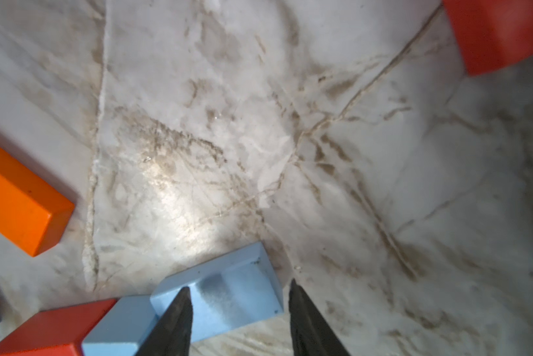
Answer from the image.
Which side should I shove the blue block @ (110, 345) from, right or left, so it slides out of the frame across the closer side edge?
A: left B: right
B
On a round trip from its current spot to the blue block @ (110, 345) and back, does the gripper's outbound leg head left in the camera view?
A: yes B: no
A
